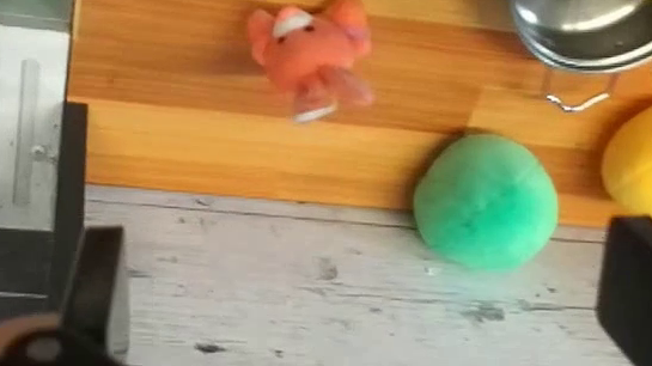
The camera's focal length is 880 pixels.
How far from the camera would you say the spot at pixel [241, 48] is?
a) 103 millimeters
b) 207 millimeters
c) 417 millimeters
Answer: c
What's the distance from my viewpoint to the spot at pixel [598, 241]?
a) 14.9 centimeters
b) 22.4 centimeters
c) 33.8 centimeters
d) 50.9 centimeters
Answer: d
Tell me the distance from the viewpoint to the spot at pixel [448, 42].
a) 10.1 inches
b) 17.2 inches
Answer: b
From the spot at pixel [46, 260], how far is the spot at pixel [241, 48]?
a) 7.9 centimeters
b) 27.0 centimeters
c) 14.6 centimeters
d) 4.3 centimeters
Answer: c
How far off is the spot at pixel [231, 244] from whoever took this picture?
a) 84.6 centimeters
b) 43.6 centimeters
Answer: b
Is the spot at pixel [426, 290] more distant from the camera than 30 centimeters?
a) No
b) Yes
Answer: b
